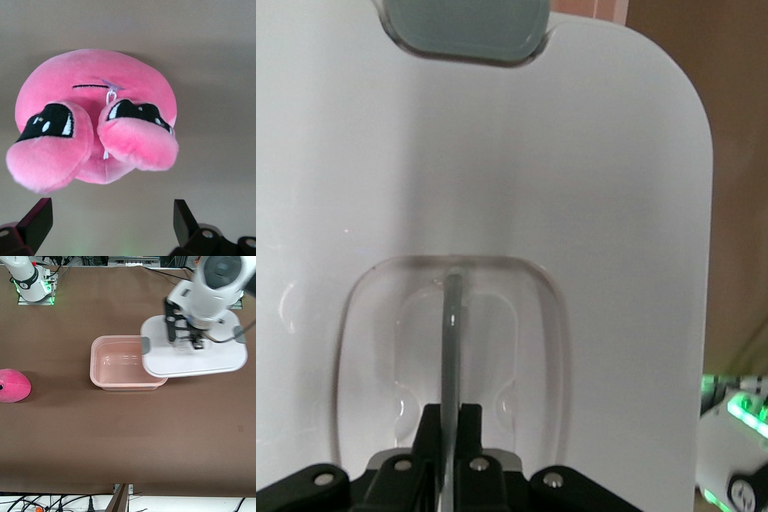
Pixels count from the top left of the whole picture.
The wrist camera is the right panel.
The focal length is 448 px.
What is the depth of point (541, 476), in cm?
10.9
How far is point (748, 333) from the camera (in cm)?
64.8
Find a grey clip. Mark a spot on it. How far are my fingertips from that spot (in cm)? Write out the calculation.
Where the fingertips would meet: pixel (451, 431), depth ≈ 16.4 cm
Grey clip: pixel (463, 23), depth ≈ 17.9 cm
Ahead = object depth − fingertip depth = 17.9 − 16.4 = 1.5 cm
Right of the fingertips ≈ 0.4 cm
Down from the fingertips ≈ -15.9 cm
Distance = √(ahead² + right² + down²) = √(1.5² + 0.4² + (-15.9)²) = 16.0 cm
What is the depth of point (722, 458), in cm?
61.7
